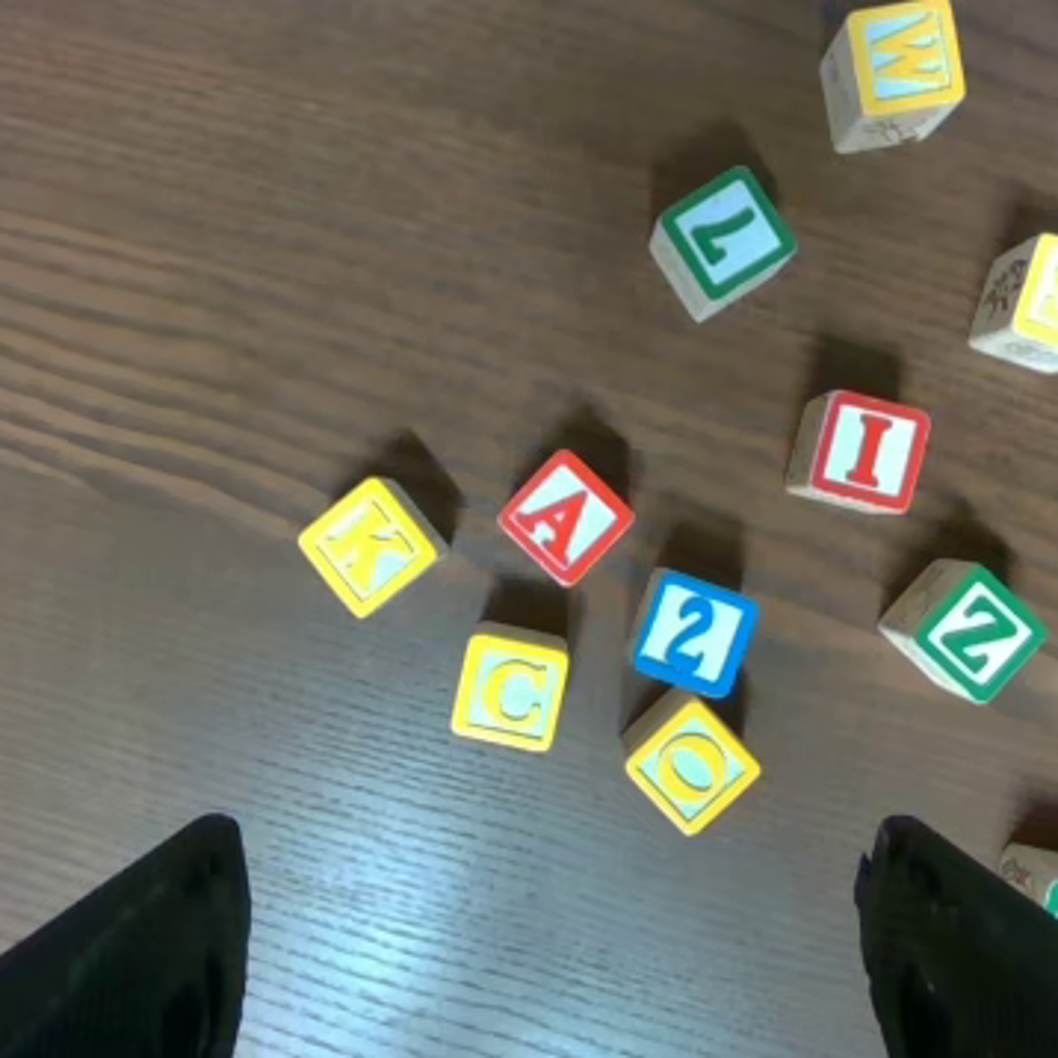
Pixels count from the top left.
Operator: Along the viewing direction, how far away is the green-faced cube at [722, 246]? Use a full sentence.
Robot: The green-faced cube at [722, 246] lies at roughly 10.8 inches from the camera.
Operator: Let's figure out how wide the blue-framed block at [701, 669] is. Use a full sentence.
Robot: From the image, the width of the blue-framed block at [701, 669] is estimated at 1.3 inches.
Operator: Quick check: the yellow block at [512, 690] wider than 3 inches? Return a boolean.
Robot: False
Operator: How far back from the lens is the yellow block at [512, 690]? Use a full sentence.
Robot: Looking through the camera, the yellow block at [512, 690] is about 10.9 inches away.
